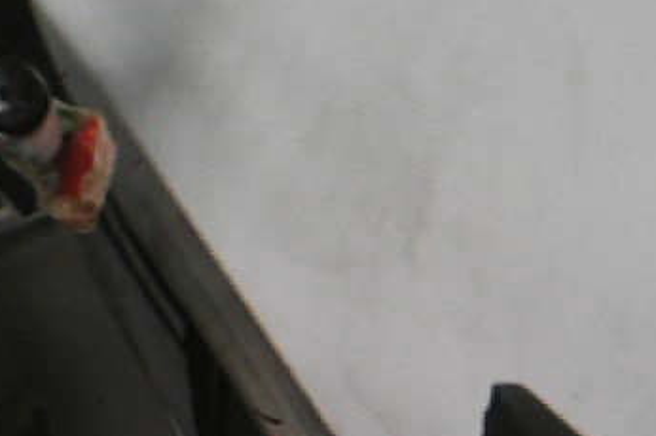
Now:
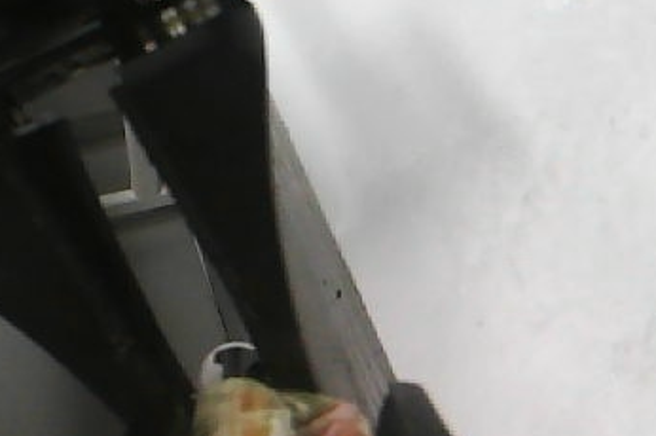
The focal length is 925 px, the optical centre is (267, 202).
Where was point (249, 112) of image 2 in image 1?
moved
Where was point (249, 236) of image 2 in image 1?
moved
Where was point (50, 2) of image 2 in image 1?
moved
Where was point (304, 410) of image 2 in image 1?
on the gripper
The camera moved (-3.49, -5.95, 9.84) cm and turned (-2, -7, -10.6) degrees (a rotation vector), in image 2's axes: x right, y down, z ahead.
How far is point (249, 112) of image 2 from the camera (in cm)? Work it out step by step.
Match in image 1: it moved, so can't triangulate
Depth by eye: about 13.5 cm
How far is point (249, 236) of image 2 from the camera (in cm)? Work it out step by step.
Match in image 1: it moved, so can't triangulate
Depth by eye: about 13.9 cm
